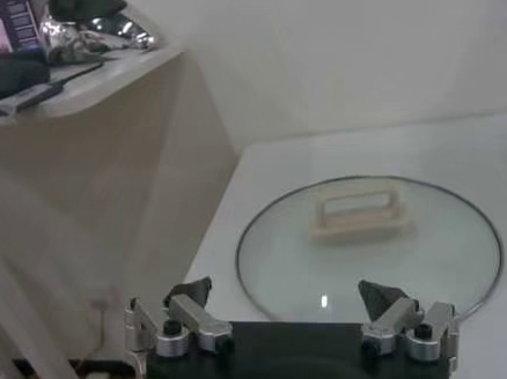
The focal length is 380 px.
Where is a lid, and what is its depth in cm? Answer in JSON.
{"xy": [388, 230], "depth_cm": 43.0}
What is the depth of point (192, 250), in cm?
89.6
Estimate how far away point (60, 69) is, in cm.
59.0
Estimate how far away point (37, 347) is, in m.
0.935
